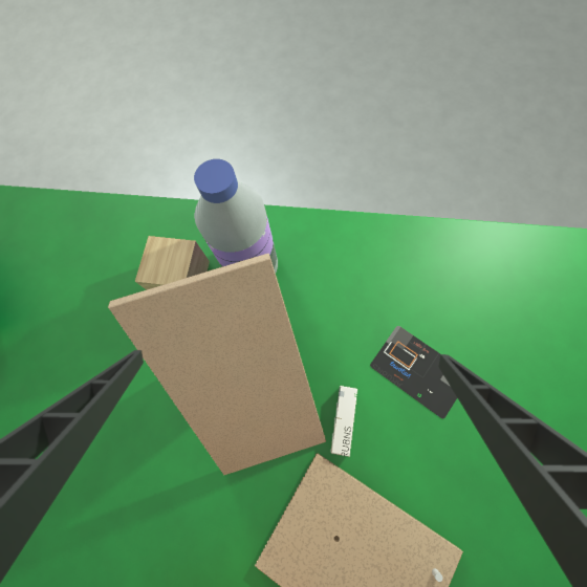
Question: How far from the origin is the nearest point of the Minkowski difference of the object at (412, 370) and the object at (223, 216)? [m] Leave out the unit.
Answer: 0.141

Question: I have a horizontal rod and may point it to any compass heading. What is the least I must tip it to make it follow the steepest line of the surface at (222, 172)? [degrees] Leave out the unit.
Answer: 0

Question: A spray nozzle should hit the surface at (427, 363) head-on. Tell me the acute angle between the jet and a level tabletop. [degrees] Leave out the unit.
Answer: 90

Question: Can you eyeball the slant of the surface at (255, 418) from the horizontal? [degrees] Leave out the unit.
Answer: 56

